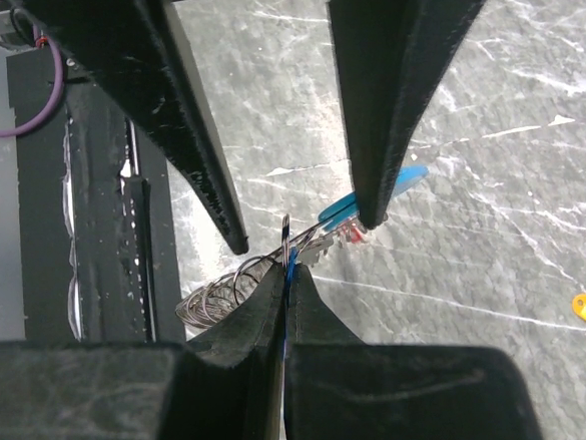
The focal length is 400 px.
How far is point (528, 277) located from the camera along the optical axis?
0.37 metres

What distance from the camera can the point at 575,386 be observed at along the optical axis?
1.143ft

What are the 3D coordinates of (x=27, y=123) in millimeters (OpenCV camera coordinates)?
(-283, -102, 424)

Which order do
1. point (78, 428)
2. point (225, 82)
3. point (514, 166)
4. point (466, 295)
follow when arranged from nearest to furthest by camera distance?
point (78, 428) → point (466, 295) → point (514, 166) → point (225, 82)

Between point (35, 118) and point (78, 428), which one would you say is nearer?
point (78, 428)

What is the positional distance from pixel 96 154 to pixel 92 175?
2.4 cm

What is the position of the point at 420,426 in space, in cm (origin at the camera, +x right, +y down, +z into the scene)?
(1.0, 1.6, 2.9)

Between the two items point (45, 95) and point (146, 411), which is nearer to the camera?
point (146, 411)

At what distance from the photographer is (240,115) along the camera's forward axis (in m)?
0.43

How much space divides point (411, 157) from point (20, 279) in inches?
16.31

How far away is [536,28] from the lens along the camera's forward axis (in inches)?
17.05

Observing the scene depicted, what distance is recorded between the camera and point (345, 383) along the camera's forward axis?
0.104 feet

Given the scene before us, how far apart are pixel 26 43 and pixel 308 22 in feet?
1.05

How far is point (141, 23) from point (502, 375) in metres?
0.07

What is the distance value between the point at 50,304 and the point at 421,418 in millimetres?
440

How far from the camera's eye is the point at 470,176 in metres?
0.40

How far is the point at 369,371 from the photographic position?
0.03 m

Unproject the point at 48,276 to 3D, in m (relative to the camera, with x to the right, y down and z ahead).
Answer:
(-0.243, 0.056, 0.394)

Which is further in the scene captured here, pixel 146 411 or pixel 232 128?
pixel 232 128

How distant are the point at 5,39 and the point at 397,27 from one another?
0.54 meters

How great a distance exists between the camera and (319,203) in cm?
40.0

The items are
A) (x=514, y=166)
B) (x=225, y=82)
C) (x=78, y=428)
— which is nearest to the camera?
(x=78, y=428)

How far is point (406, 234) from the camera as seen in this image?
388 mm
